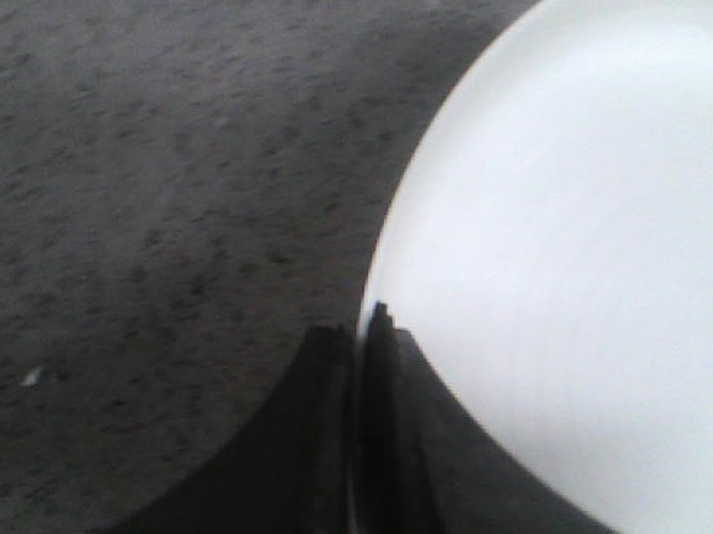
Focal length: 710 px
Question: how far apart point (306, 45) and point (246, 390)
[centimetres] Round it. Answer in JSON.
Answer: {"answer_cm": 10}

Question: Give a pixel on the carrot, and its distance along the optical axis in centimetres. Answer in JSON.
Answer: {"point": null, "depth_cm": null}

Question: What's the distance to the plate at (622, 237) from the camera position in centimetres? Round it. Answer in JSON.
Answer: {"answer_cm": 17}

